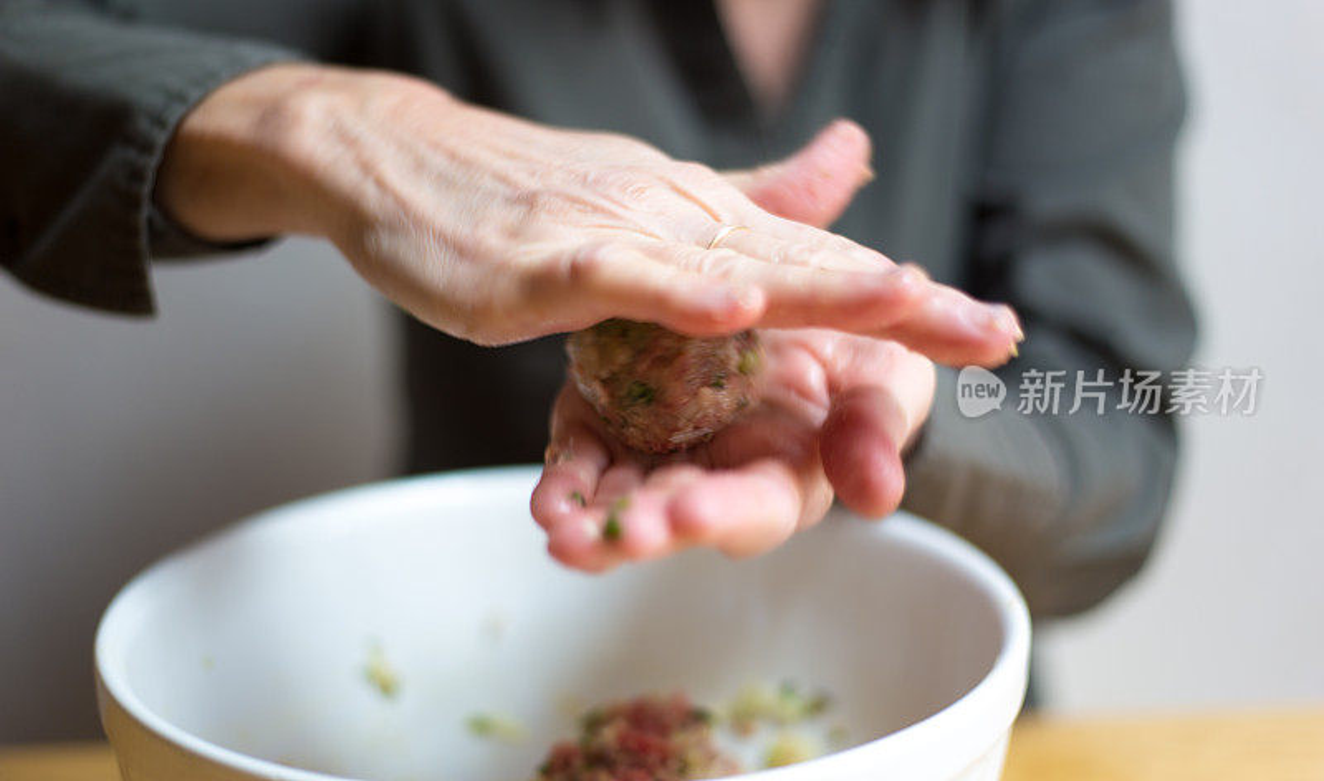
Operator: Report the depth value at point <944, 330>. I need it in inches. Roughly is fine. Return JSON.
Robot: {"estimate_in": 13}
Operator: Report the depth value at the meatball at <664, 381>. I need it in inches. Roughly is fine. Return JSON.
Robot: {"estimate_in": 15}
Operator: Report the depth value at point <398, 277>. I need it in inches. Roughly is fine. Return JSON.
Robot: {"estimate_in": 15}
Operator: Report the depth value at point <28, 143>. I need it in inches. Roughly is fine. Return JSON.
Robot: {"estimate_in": 20}
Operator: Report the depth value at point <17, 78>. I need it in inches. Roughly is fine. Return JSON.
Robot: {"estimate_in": 20}
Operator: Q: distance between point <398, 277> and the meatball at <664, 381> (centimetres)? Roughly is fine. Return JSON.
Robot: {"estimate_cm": 6}
